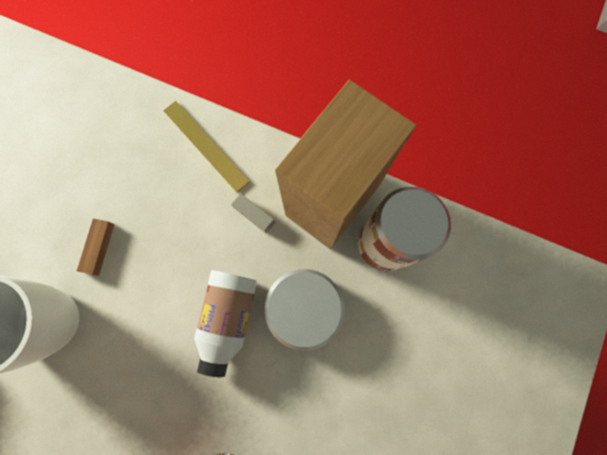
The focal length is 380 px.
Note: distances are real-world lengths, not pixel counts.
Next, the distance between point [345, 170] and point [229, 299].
18.3cm

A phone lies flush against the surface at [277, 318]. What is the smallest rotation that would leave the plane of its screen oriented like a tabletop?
0 deg

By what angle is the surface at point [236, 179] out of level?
0 deg

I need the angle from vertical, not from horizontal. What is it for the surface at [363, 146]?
90 deg

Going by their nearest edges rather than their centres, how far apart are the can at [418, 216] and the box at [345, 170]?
1.4cm

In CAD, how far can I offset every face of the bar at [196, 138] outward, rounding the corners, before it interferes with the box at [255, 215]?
0.9cm

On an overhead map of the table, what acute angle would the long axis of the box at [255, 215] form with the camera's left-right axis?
39 deg

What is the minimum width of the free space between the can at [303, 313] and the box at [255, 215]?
5.5cm

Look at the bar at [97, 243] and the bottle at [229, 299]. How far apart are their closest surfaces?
13.5cm

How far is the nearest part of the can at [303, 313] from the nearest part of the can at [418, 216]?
4.6cm

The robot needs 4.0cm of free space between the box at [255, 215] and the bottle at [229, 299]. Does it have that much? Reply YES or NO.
YES

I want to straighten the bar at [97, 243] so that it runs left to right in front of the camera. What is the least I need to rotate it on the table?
79 deg

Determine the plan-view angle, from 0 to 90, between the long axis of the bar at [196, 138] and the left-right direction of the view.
48 deg

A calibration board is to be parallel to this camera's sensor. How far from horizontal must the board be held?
12 deg

